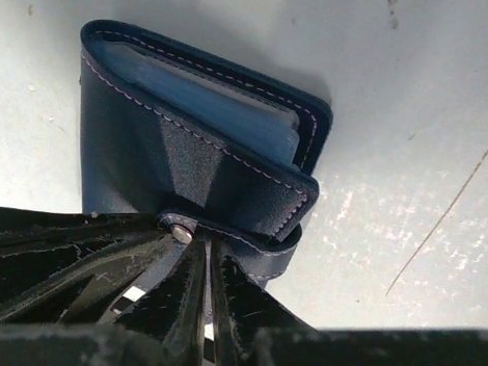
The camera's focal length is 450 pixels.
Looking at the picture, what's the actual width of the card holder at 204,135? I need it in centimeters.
Maybe 7.5 cm.

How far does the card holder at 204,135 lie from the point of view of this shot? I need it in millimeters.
The camera is 119 mm from the card holder at 204,135.

